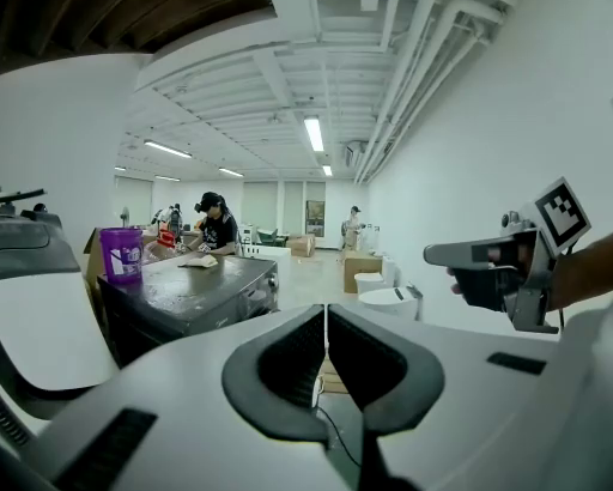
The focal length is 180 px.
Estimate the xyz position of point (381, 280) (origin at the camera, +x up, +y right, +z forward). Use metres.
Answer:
(-0.554, 1.115, 2.595)

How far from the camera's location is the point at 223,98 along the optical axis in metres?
1.881

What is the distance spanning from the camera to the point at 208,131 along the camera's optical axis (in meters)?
2.826

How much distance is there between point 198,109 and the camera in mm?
2077

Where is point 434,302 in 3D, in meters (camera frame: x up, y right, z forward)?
(-0.593, 1.222, 1.510)

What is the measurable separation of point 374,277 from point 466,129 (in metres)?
2.313

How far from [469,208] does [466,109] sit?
78.8 centimetres

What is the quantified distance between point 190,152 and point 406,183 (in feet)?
16.235

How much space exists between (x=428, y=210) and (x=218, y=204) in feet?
7.076

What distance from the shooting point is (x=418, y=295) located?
5.862ft

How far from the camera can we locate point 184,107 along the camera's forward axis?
196.3 cm

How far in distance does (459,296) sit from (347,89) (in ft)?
8.046

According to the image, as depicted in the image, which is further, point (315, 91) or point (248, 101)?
point (248, 101)

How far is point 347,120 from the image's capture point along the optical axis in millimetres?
2405

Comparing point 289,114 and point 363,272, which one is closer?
point 289,114

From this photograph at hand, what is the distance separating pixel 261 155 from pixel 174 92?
2815 millimetres

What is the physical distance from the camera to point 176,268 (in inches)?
27.72

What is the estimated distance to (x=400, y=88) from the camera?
1.128 meters

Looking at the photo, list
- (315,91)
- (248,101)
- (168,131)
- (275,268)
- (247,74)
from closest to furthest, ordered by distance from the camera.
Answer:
(275,268) < (247,74) < (315,91) < (248,101) < (168,131)

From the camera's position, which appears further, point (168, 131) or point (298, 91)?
point (168, 131)

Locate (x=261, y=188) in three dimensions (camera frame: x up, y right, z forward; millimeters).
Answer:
(1612, -1313, 4992)

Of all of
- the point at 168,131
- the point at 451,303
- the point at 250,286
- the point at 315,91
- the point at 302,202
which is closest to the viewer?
the point at 250,286

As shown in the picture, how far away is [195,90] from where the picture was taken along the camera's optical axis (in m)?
1.618
